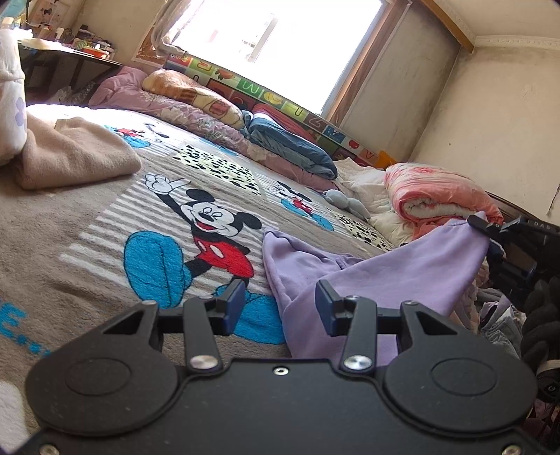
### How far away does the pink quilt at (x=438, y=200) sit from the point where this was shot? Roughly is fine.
102 centimetres

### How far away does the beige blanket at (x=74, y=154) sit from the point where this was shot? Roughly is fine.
29 centimetres

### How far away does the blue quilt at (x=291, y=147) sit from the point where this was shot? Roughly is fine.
134 centimetres

